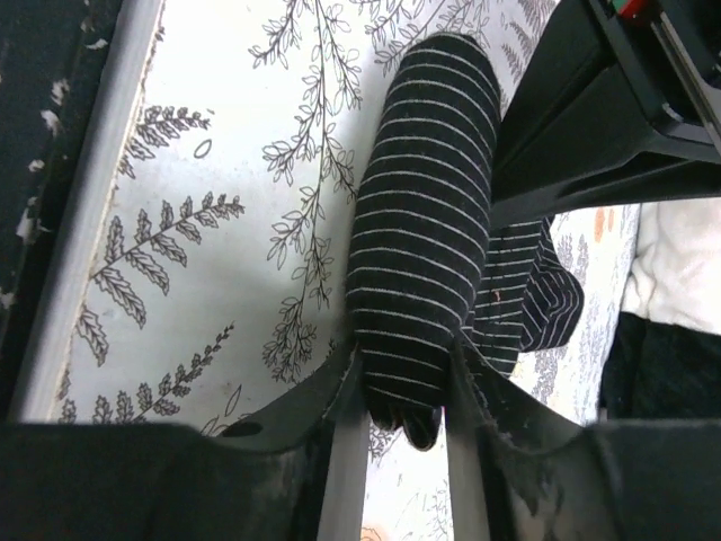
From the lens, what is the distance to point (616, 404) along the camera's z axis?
1.446ft

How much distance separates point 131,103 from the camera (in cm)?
9.5

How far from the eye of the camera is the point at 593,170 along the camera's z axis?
11.4 cm

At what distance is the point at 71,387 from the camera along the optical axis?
9.4 centimetres

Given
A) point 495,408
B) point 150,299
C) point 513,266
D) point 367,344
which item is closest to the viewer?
point 495,408

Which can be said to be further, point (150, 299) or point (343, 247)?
point (343, 247)

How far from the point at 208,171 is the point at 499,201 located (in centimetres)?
8.5

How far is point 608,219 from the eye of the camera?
388mm

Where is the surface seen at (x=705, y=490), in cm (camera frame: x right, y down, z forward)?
(2.2, 1.4, 2.9)

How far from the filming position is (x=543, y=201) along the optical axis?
0.493 ft

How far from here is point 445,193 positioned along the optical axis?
0.427ft

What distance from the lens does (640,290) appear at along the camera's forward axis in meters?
0.466

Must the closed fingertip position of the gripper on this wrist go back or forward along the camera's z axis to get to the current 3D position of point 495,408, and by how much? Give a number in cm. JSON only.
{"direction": "back", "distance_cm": 6.6}

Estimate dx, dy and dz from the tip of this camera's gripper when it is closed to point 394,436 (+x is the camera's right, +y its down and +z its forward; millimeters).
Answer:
(-1, 42, 32)

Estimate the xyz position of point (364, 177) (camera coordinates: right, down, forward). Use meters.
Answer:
(0.002, -0.027, 0.140)

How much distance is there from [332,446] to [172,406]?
51 mm

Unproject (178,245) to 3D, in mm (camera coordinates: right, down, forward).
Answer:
(-38, -5, 106)

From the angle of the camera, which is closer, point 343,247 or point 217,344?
point 217,344

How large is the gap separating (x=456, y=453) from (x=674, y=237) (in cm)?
45.4

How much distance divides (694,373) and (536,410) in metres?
0.426

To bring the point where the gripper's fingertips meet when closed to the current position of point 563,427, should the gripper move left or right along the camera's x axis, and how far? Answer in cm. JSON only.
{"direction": "right", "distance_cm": 1.7}

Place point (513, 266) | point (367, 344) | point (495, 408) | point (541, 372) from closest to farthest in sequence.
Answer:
point (495, 408), point (367, 344), point (513, 266), point (541, 372)

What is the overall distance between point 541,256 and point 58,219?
169 mm

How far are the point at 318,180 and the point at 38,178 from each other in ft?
0.211

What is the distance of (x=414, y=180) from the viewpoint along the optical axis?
0.429ft

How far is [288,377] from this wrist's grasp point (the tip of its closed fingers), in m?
0.037

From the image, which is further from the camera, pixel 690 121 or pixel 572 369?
pixel 572 369
